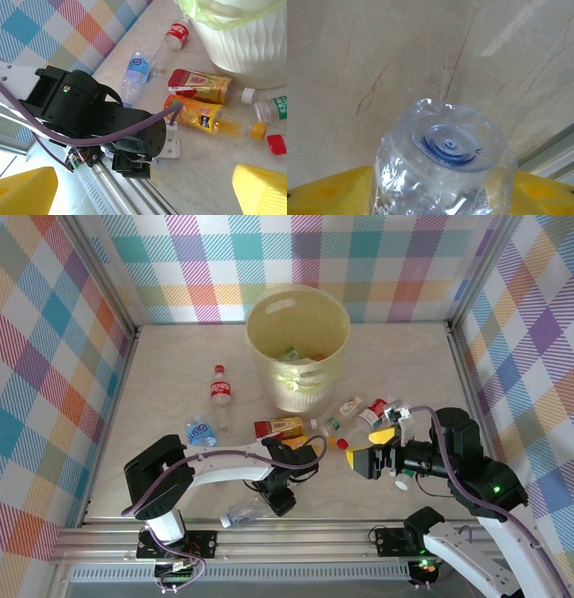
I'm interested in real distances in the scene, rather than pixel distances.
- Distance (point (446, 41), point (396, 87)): 3 cm.
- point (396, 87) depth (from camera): 8 cm.
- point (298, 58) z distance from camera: 8 cm.
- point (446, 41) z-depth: 7 cm.
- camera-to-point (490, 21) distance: 7 cm.
